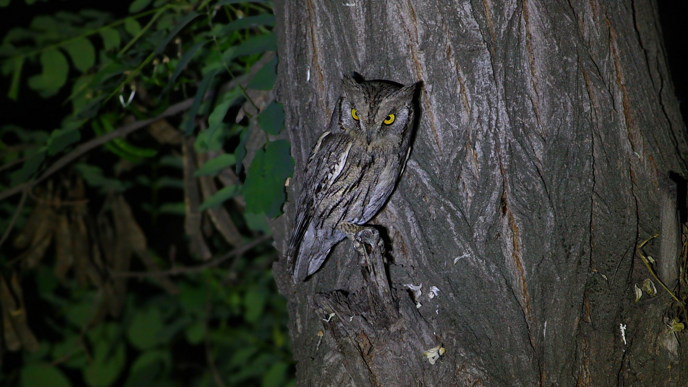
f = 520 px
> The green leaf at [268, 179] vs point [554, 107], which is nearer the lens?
Point [554, 107].
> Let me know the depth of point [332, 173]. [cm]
44.3 centimeters.
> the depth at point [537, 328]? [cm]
38.6 centimeters.
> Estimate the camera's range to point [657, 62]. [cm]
44.5 centimeters.
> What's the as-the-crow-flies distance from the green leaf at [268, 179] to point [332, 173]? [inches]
2.4 inches.
